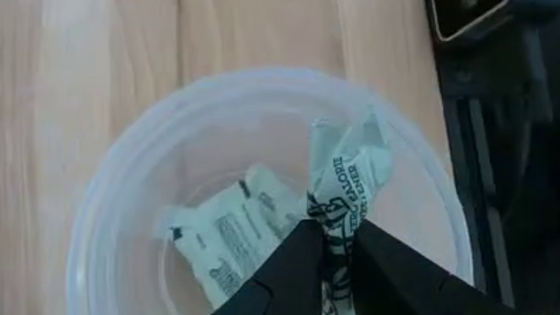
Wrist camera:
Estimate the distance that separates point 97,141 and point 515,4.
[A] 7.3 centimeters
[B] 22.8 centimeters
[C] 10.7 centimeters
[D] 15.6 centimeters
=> [D] 15.6 centimeters
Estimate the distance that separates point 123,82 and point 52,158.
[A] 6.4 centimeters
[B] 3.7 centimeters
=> [B] 3.7 centimeters
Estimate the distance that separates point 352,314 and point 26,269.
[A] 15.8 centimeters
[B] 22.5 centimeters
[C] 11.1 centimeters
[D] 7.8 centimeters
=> [C] 11.1 centimeters
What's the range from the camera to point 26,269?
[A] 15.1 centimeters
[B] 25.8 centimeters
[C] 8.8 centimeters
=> [A] 15.1 centimeters
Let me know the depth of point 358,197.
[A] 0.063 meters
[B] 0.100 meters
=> [B] 0.100 meters
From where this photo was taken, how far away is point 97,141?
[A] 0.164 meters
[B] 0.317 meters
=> [A] 0.164 meters
